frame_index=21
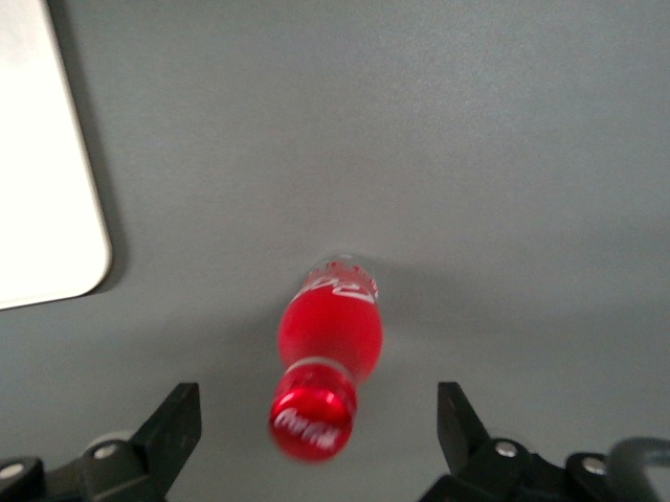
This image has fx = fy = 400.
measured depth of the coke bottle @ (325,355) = 0.16 m
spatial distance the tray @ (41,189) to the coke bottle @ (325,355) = 0.26 m
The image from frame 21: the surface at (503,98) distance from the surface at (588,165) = 0.08 m
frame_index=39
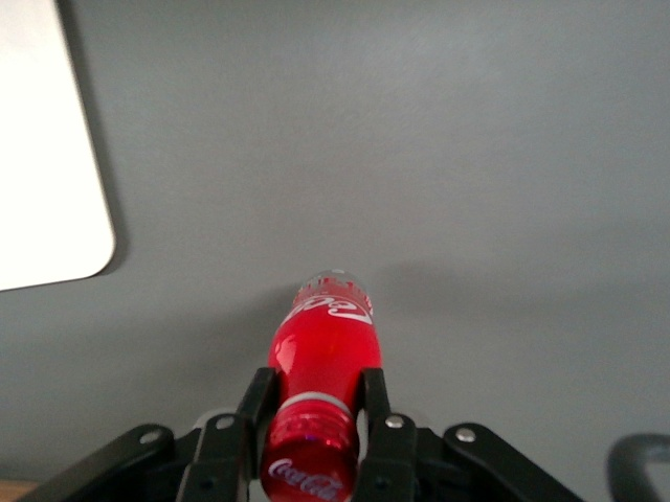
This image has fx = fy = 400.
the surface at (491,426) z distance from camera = 0.42 m
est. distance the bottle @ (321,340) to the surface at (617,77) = 0.40 m
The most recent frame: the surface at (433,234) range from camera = 0.39 m
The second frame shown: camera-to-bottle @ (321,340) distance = 0.15 m
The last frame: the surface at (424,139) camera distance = 0.37 m
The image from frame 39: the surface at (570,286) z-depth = 0.41 m
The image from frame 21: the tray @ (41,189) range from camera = 0.29 m
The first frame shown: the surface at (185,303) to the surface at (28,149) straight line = 0.16 m
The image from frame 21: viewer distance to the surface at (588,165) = 0.28 m
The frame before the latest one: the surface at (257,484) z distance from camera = 0.32 m
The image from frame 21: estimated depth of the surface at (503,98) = 0.28 m
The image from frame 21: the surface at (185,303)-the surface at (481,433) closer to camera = the surface at (481,433)
